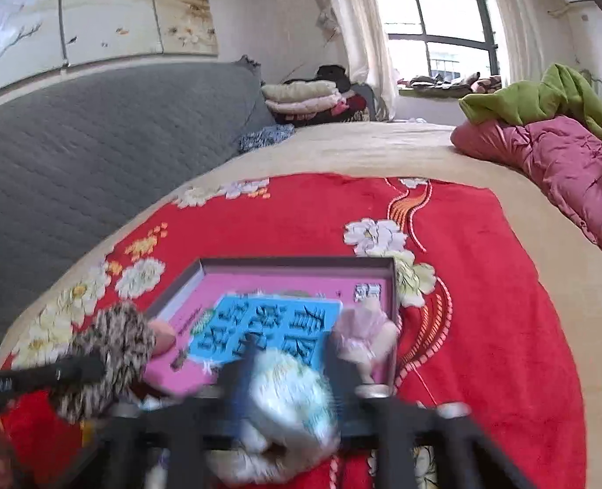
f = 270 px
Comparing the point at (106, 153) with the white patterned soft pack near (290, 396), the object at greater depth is the point at (106, 153).
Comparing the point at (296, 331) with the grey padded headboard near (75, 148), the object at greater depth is the grey padded headboard near (75, 148).
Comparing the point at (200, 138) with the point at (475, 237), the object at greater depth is the point at (200, 138).
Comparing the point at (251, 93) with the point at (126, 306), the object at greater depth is the point at (251, 93).
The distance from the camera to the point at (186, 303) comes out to 36.0 cm.
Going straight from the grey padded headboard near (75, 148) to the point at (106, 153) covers 11.7 cm.
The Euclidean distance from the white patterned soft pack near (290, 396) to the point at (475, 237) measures 39.3 cm.
